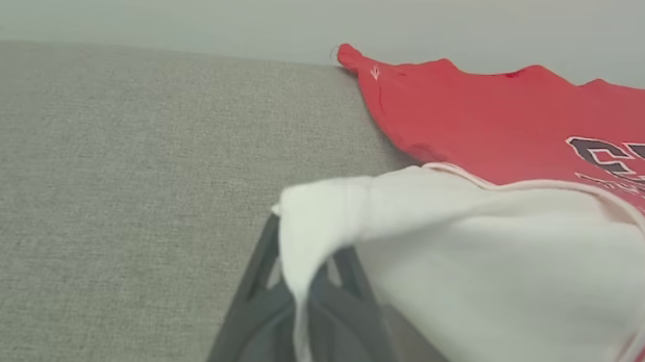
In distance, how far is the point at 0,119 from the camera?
1.050 feet

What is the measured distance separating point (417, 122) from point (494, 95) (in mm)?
113

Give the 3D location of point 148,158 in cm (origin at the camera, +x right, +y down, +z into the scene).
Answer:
(-10.1, -1.3, 29.8)

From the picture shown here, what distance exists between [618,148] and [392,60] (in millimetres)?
311

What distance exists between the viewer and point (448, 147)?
323mm

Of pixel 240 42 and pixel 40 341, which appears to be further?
pixel 240 42

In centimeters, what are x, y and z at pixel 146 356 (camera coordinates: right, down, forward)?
(-6.9, 7.0, 20.1)

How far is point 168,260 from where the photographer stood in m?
0.24

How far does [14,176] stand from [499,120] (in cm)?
32.4

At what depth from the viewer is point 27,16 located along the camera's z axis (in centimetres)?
57.4

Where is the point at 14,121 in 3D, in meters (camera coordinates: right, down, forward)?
(-0.194, -0.038, 0.319)

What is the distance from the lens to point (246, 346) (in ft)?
0.23

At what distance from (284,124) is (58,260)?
16.7cm

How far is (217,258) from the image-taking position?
0.798 feet

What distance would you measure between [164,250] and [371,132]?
0.17 m

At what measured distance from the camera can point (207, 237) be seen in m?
0.25

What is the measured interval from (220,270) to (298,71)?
234 mm

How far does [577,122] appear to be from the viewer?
397 millimetres

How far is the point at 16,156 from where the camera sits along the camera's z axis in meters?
0.29
